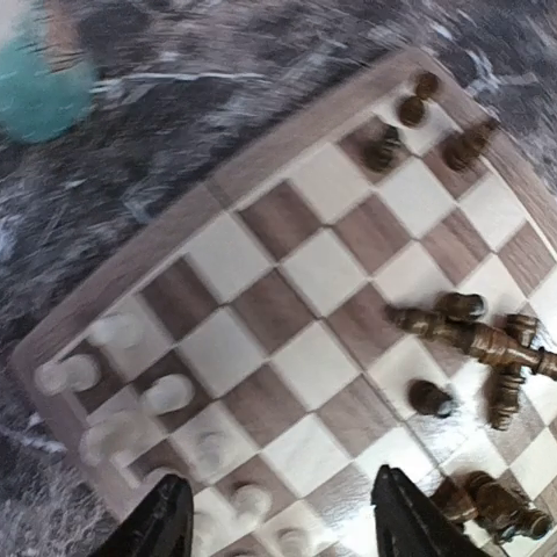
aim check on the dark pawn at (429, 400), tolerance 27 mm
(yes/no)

no

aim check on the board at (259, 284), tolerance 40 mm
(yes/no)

yes

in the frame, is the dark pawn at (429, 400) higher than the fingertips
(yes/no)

Yes.

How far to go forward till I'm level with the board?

The board: 98 mm.

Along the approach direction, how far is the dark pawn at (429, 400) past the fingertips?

56 mm more.

